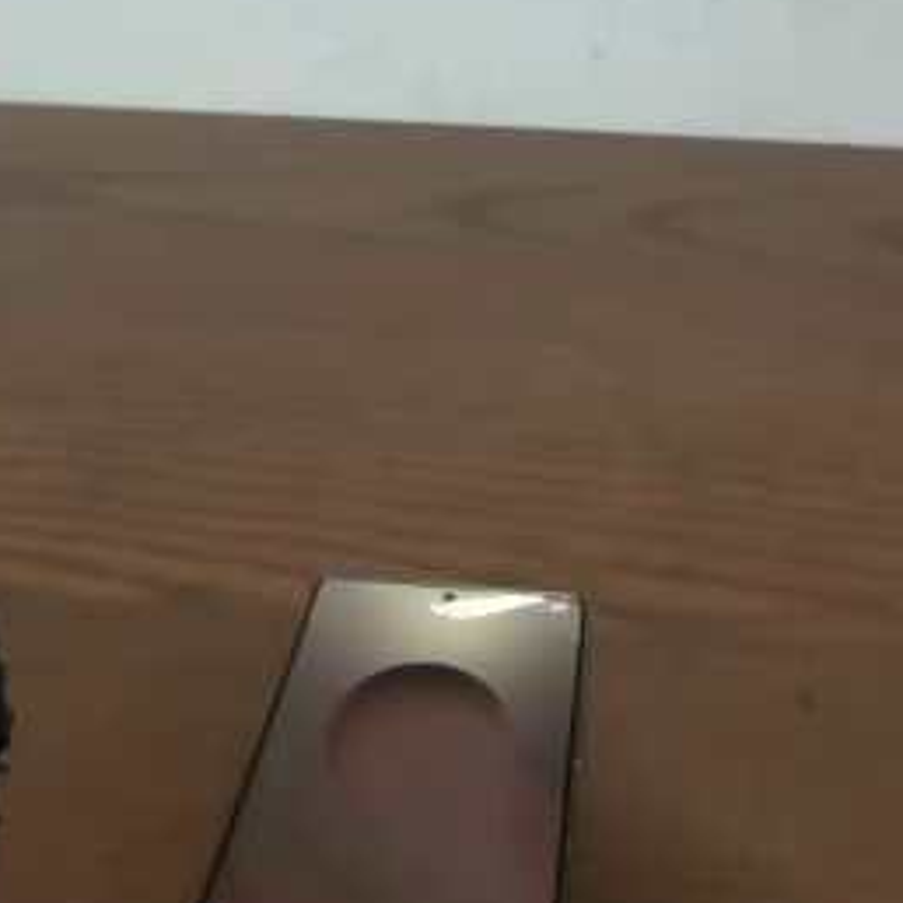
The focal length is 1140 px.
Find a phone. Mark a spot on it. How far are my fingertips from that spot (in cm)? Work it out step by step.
Where the fingertips would meet: at (512, 702), depth ≈ 9.5 cm
Phone: at (400, 810), depth ≈ 25.8 cm
Ahead = object depth - fingertip depth = 25.8 - 9.5 = 16.3 cm
Right of the fingertips ≈ -2.7 cm
Down from the fingertips ≈ 8.3 cm
Straight-line distance = √(ahead² + right² + down²) = √(16.3² + (-2.7)² + 8.3²) = 18.5 cm
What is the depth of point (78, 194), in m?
0.53
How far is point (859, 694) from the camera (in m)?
0.30
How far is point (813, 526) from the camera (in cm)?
35.7
